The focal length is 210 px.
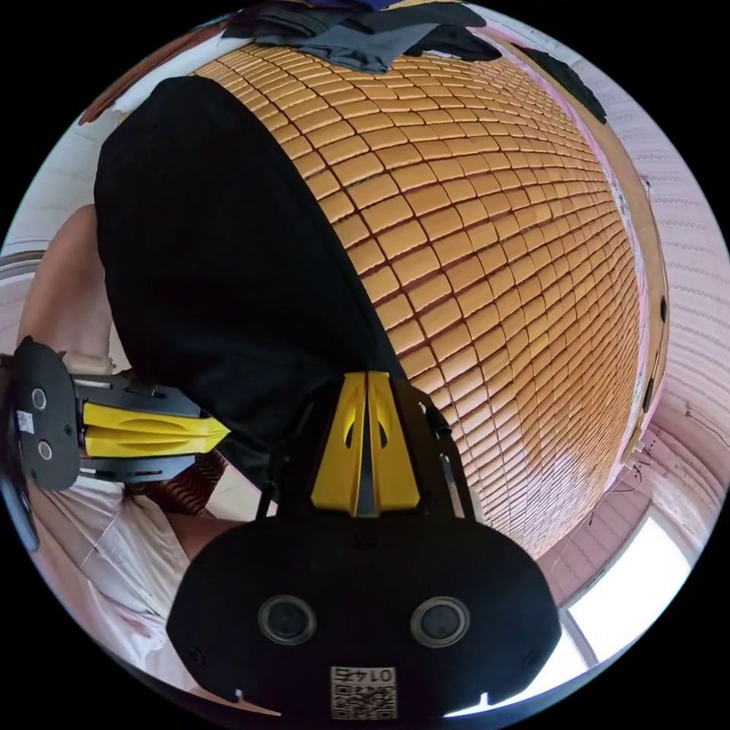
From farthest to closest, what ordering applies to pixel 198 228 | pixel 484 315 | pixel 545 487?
pixel 545 487, pixel 484 315, pixel 198 228

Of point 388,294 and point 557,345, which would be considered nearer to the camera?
point 388,294

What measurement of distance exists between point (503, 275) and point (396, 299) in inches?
4.69

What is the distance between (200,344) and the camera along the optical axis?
0.141 meters

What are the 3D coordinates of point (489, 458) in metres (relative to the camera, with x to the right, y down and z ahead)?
(0.162, 0.112, 0.245)

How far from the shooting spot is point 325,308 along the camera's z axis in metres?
0.151

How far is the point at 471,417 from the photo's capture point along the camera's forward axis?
216 mm

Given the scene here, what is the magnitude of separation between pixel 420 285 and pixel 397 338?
0.157 feet

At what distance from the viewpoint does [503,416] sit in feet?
0.746

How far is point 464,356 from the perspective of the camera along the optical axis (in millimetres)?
191

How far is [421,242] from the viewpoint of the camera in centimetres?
15.5

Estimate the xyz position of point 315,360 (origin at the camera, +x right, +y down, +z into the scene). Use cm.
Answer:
(-4.0, -1.1, 16.2)

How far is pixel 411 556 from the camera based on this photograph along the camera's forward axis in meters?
0.040

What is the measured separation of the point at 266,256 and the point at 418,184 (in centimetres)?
14.1

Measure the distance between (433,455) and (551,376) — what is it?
0.915 feet

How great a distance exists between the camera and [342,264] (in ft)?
0.470

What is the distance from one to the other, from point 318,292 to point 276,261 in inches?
1.55

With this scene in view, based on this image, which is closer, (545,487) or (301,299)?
(301,299)

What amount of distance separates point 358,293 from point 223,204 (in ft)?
0.432

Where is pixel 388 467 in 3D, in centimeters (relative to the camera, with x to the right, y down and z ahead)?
(0.7, 3.2, 6.9)

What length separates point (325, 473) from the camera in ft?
0.218

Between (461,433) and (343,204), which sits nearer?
(343,204)

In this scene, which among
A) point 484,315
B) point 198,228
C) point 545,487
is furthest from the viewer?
point 545,487
